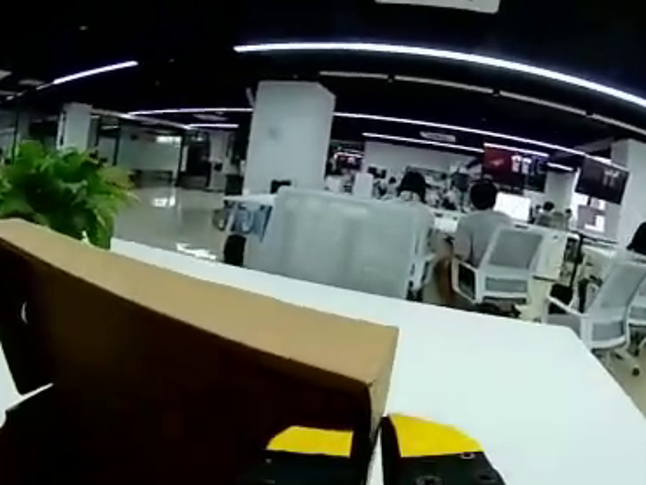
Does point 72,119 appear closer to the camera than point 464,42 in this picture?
no

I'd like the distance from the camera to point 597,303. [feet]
about 5.0 feet

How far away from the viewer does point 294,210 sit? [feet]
about 3.7 feet

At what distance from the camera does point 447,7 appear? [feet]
about 8.4 feet

